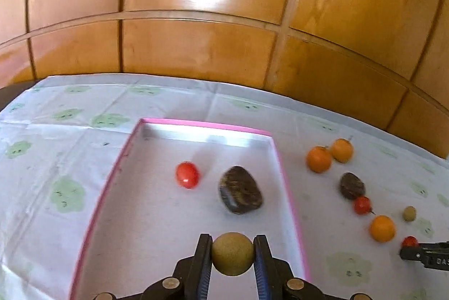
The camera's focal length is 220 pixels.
less depth (the red tomato at (186, 172) vs the small tan fruit at (232, 249)): small tan fruit
the dark wrinkled fruit at (240, 193) camera range (cm): 22
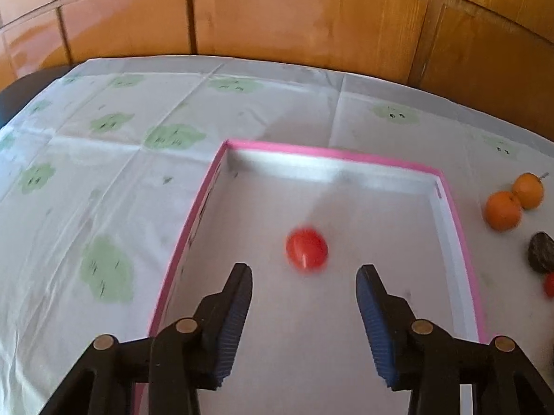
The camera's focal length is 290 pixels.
the red tomato at (306, 245) camera range (cm): 18
